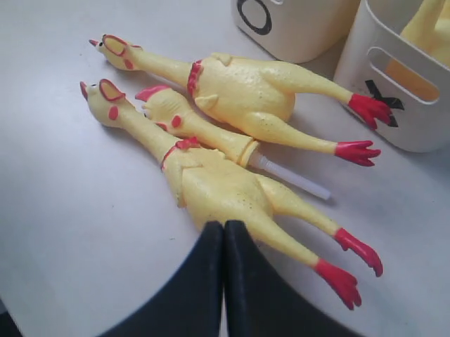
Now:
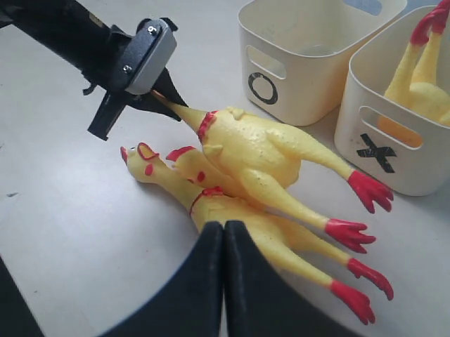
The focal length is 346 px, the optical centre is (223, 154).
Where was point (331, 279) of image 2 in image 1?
[317, 258]
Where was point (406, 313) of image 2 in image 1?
[391, 281]
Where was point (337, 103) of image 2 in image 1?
[340, 37]
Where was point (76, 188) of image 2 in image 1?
[29, 128]
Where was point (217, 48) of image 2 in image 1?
out of view
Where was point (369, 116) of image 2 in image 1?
[379, 60]
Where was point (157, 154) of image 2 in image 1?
[124, 94]
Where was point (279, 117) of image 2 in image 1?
[272, 51]
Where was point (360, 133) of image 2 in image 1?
[365, 78]
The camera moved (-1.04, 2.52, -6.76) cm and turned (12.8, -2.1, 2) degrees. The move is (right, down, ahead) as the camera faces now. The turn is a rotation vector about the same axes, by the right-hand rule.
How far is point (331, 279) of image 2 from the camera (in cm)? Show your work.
Match in image 1: (317, 258)
Lens distortion: small
Corrected for the turn = (317, 258) rotated by (-12.8, 2.1, -2) degrees = (346, 348)
Shift in y = 348 - 279 = 69 px
Pixels from centre = 348 - 154 = 194 px
Depth = (focal length · move down - pixels from centre · move ahead) / shift = (346 · 2.52 - 194 · (-6.76)) / 69 = (871.92 - (-1311.44)) / 69 = 2183.36 / 69 = 31.6 cm
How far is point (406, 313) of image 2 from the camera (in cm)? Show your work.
Match in image 1: (391, 281)
Lens distortion: small
Corrected for the turn = (391, 281) rotated by (-12.8, 2.1, -2) degrees = (435, 375)
Shift in y = 375 - 313 = 62 px
Pixels from centre = 375 - 154 = 221 px
Depth = (focal length · move down - pixels from centre · move ahead) / shift = (346 · 2.52 - 221 · (-6.76)) / 62 = (871.92 - (-1493.96)) / 62 = 2365.88 / 62 = 38.2 cm
